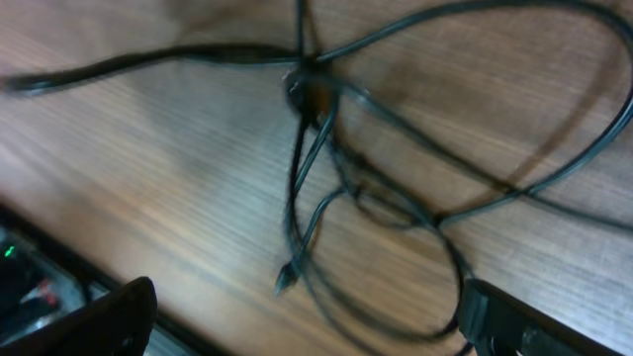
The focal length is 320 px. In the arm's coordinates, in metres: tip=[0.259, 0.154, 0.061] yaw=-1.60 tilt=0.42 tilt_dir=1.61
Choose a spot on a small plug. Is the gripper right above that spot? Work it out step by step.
Small plug: at (287, 277)
Going straight down, the gripper lands at: (375, 189)
Error right in the picture ≈ -0.053 m
Error up in the picture ≈ -0.079 m
Picture right, in the arm's axes = (cos(yaw), sin(yaw)) = (cos(-1.60), sin(-1.60)) = (-0.029, -1.000)
Picture up, in the arm's axes = (-sin(yaw), cos(yaw)) = (1.000, -0.029)
Move = error right × picture right + error up × picture up = -0.053 × (-0.029, -1.000) + (-0.079) × (1.000, -0.029) = (-0.077, 0.055) m
Goal = tip + move = (0.259, 0.154) + (-0.077, 0.055) = (0.182, 0.209) m
Distance to move = √((-0.077)² + 0.055²) = 0.095 m
Lined up (within 0.02 m)? 0.095 ≥ 0.02, so no
